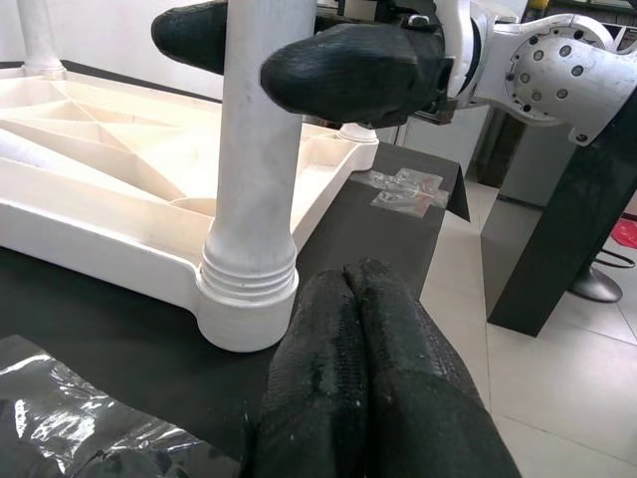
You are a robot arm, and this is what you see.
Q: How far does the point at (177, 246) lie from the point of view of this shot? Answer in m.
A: Approx. 0.263 m
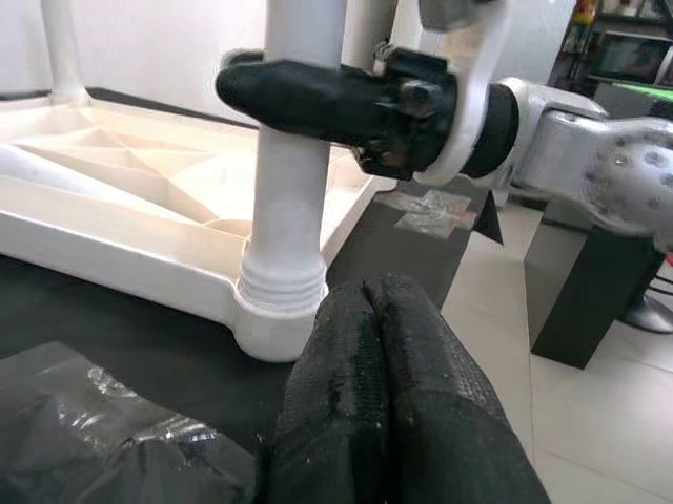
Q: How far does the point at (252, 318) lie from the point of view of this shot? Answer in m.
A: Approx. 0.246 m
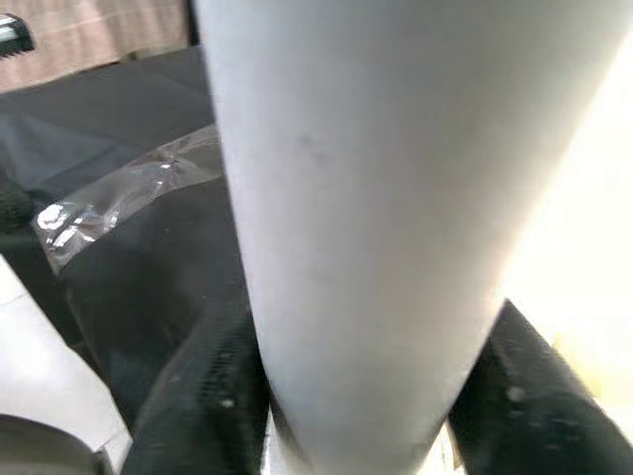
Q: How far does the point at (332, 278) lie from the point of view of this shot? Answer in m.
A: Approx. 0.056 m
